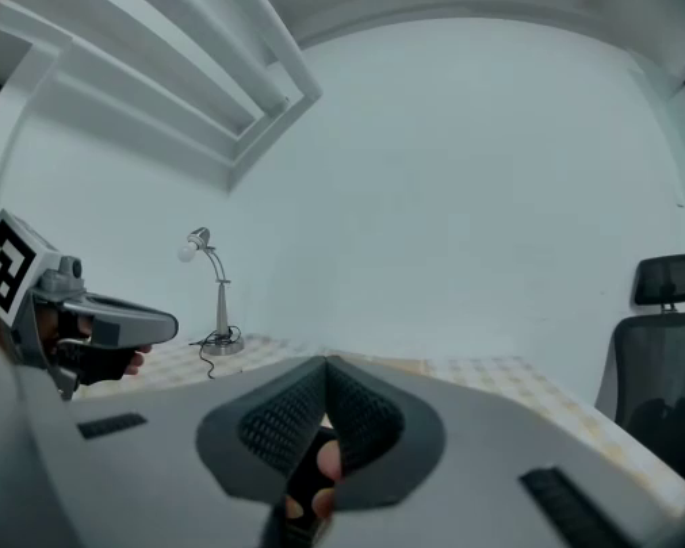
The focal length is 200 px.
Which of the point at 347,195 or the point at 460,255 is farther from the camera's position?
the point at 347,195

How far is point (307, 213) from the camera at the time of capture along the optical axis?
0.77 m

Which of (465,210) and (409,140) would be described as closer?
(465,210)

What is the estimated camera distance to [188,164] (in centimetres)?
70.0

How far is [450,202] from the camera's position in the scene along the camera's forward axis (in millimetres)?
607

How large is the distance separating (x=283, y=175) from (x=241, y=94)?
62.5 centimetres

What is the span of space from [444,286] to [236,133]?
51.00 inches

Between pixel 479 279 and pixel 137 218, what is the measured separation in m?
1.20

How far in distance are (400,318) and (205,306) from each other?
818mm

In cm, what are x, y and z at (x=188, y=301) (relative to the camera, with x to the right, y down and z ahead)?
(-64.7, 12.8, 72.9)

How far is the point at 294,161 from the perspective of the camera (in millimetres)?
796

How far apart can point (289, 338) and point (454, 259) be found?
658 mm

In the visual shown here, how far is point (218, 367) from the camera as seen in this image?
507 mm

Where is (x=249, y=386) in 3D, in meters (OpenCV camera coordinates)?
(-0.033, 0.042, 0.066)

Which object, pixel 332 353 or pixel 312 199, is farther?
pixel 312 199

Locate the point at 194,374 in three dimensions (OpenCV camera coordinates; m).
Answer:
(-0.387, 0.278, 0.440)

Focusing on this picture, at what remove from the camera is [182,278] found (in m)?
0.70

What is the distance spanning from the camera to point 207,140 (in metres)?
0.77

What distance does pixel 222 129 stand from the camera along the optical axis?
2.738ft

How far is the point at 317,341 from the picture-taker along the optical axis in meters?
0.74

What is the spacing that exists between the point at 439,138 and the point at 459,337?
26.87 inches
